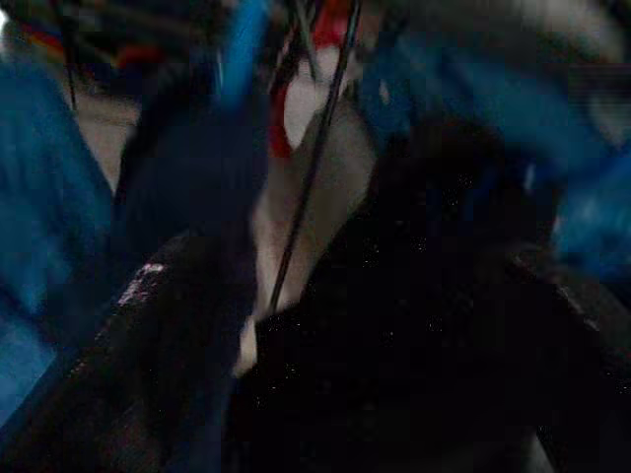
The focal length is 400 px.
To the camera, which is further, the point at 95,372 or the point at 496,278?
the point at 496,278

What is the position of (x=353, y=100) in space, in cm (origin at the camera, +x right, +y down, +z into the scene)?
(8.6, -30.0, 90.1)

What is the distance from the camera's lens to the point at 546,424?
0.252 ft

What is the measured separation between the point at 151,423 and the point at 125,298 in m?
0.02

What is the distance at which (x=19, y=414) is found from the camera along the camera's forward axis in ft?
0.18

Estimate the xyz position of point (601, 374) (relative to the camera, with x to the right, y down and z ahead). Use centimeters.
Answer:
(4.5, 2.2, 6.2)

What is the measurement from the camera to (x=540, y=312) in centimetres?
7.6

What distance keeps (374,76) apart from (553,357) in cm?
87.3

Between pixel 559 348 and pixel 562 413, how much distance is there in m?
0.01

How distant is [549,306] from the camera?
73 mm

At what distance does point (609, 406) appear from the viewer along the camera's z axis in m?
0.07

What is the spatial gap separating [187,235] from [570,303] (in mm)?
74

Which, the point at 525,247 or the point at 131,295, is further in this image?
the point at 525,247

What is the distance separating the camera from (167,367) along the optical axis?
2.72 inches

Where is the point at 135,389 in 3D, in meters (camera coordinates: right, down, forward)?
(-0.027, 0.023, 0.059)

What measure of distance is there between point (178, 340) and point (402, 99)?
0.79 m

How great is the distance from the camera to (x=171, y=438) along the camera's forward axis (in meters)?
0.07

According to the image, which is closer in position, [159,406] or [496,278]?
[159,406]

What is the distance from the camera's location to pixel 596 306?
0.07 metres

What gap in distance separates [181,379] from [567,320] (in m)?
0.07

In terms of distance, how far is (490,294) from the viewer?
9.7cm
